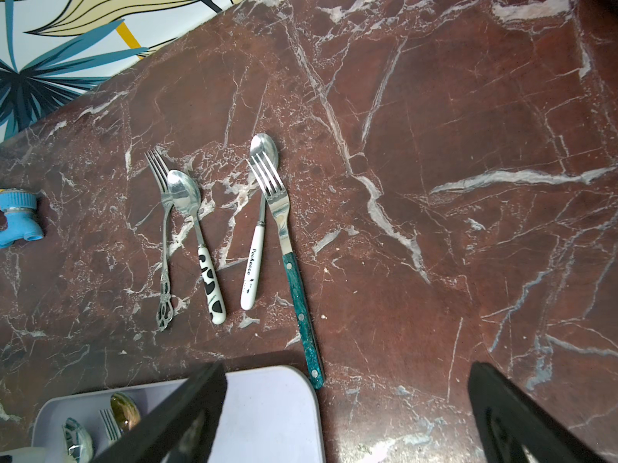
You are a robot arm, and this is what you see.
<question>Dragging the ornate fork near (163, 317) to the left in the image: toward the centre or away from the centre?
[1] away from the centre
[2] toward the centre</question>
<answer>1</answer>
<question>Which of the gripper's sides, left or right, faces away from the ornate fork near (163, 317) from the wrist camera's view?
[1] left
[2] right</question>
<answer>2</answer>
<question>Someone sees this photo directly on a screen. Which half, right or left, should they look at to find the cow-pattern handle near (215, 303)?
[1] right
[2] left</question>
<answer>2</answer>
